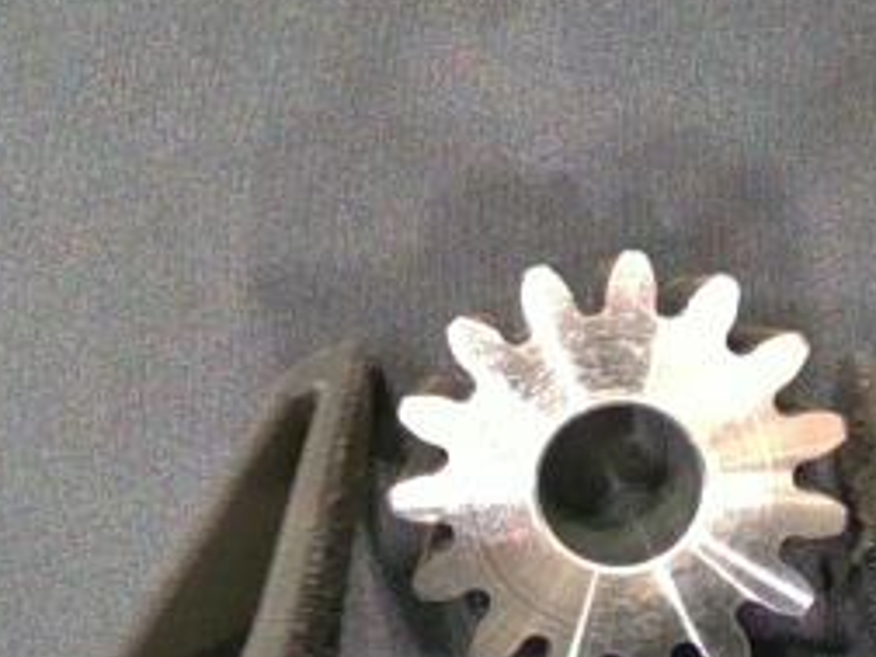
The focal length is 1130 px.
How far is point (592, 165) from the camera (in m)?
0.125
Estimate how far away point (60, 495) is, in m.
0.130
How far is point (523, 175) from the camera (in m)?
0.125
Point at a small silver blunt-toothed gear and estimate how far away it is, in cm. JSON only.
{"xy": [557, 533], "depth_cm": 10.3}
